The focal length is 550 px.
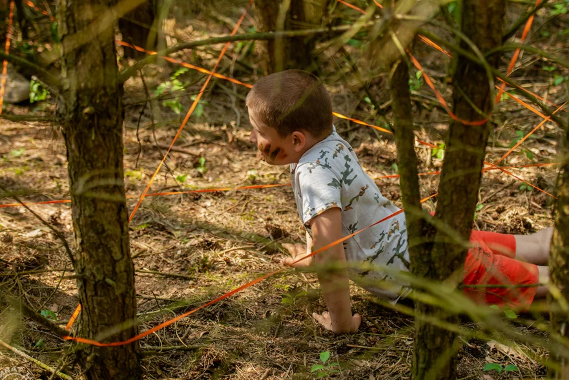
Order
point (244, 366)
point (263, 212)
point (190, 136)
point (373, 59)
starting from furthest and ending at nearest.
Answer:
point (190, 136) > point (263, 212) > point (244, 366) > point (373, 59)

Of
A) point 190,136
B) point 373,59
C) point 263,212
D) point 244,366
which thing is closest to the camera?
point 373,59

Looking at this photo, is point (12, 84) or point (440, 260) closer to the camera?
point (440, 260)

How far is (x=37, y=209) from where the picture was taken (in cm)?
303

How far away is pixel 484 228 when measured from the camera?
2.80 m

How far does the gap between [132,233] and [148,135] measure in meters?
1.17

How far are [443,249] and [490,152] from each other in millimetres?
2247

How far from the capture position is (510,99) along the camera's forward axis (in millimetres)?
3920

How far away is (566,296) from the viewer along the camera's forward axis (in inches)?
49.7

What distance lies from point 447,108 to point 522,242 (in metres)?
1.32

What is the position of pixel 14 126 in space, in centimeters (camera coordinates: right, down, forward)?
(-193, -46, 399)

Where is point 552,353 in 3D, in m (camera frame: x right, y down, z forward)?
(0.64, 0.39, 1.28)

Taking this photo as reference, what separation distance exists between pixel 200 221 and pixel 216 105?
4.99 ft

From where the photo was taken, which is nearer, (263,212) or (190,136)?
(263,212)

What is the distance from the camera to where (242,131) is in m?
3.95

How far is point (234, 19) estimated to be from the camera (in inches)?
198

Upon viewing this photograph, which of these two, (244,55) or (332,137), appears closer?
(332,137)

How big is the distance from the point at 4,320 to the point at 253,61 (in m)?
3.00

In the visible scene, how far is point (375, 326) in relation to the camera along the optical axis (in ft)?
7.10

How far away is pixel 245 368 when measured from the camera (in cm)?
196

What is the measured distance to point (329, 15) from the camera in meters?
1.26

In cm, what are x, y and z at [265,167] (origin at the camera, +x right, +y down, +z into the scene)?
(-12, -15, 356)

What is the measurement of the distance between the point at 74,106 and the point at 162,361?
1052mm
